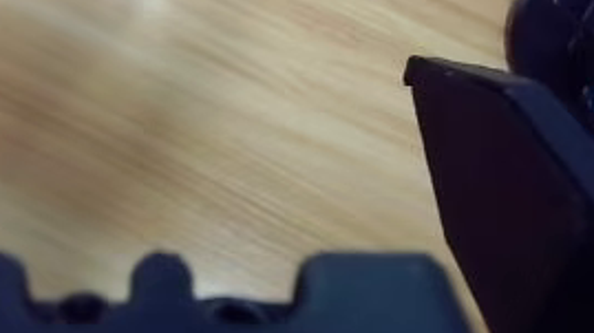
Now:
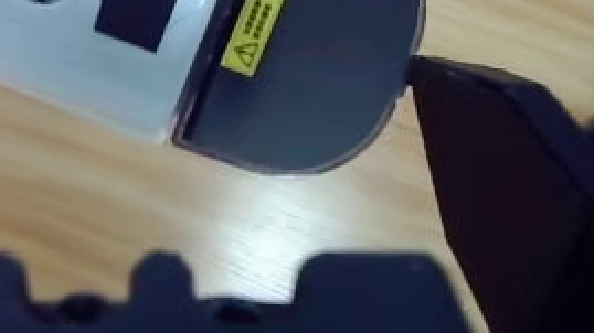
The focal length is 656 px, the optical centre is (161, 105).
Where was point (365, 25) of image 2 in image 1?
out of view
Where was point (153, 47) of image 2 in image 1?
out of view
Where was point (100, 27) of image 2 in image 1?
out of view
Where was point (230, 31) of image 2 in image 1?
out of view
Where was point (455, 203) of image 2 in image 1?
on the gripper
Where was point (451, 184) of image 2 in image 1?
on the gripper
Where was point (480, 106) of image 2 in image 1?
on the gripper
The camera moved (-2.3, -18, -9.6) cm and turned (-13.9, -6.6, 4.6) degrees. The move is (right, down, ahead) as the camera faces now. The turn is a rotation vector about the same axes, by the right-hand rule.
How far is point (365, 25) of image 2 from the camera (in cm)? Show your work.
In image 1: out of view, so can't triangulate
Estimated depth ≈ 23.0 cm
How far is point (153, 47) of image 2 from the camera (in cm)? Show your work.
In image 1: out of view, so can't triangulate
Estimated depth ≈ 18.6 cm
